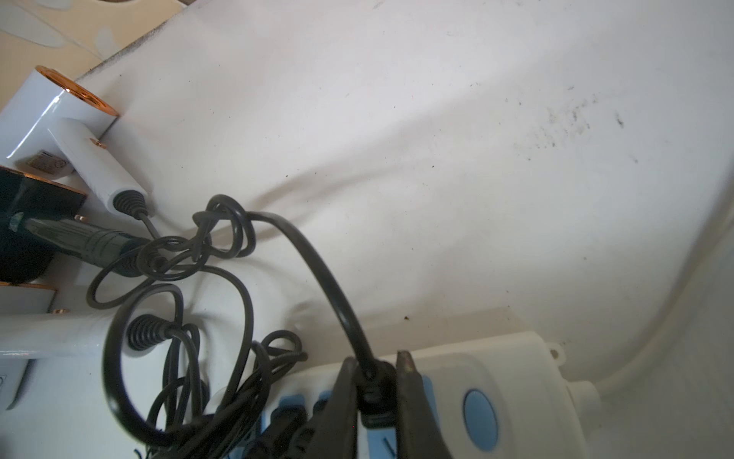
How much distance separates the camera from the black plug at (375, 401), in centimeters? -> Depth: 7.4 centimeters.
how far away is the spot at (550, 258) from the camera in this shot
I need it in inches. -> Roughly 5.5 inches.
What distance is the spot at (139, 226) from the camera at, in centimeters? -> Around 25.8 centimeters.
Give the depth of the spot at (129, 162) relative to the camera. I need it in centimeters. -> About 30.6 centimeters.
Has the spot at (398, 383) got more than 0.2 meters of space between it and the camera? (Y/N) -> N
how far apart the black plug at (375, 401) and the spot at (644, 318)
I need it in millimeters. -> 136 millimeters or so.
